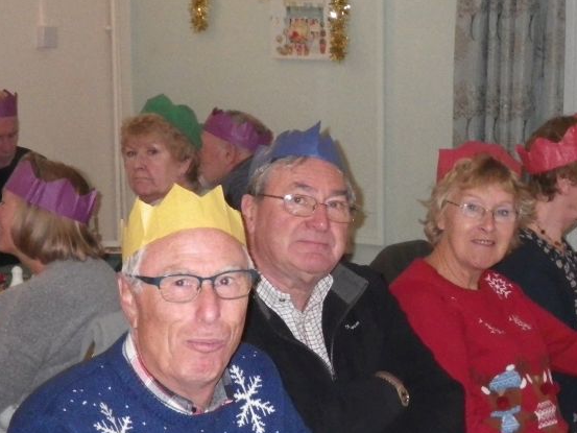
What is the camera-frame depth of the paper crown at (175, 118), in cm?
350.0
